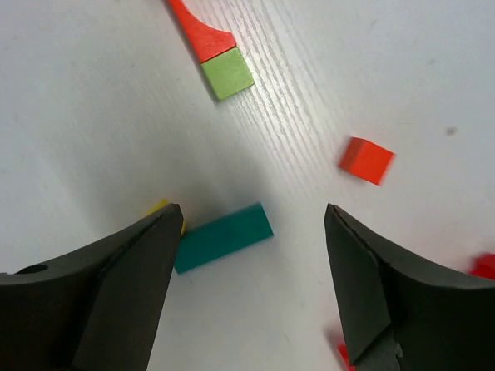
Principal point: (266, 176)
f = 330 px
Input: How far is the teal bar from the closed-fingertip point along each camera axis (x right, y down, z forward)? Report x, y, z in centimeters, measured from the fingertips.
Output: [-1.0, 2.2, 8.7]
